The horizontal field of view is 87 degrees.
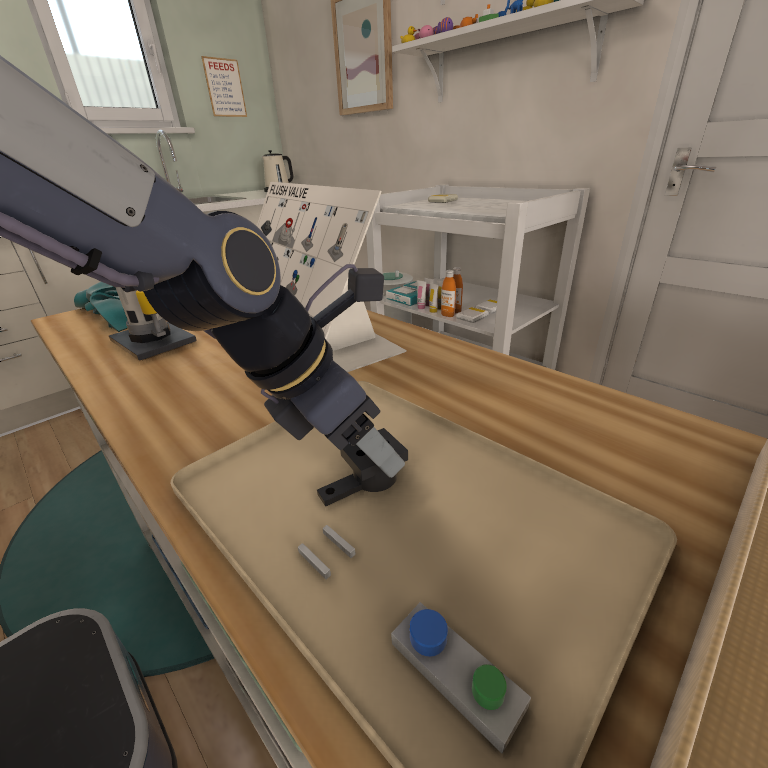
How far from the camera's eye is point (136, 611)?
115.5 centimetres

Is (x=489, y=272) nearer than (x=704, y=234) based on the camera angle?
No

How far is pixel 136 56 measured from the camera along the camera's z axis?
3.71 meters

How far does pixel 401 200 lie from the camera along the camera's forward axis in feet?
6.19

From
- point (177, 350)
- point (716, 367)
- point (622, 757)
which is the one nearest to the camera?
point (622, 757)

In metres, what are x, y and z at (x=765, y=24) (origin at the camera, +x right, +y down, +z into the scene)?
(1.107, -1.044, 1.178)

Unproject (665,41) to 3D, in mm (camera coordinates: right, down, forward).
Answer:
(914, -1112, 1317)

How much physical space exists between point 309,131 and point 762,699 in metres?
3.12

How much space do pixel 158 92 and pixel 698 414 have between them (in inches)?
128.67

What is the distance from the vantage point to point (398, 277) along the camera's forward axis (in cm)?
228.3

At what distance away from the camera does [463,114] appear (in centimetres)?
188.4

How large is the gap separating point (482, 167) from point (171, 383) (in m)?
1.81

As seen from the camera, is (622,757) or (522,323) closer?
(622,757)

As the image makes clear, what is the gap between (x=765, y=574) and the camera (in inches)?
12.94

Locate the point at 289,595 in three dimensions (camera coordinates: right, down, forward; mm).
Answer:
(-77, 172, 331)

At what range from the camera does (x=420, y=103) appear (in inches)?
79.44

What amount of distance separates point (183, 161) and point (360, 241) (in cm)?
256.8

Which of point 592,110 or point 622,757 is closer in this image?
point 622,757

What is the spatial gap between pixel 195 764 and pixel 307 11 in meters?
3.26

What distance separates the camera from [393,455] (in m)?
0.38

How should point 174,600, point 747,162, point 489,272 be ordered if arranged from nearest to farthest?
point 174,600 < point 747,162 < point 489,272

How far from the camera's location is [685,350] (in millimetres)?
1629

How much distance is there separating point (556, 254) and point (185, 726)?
2.04m
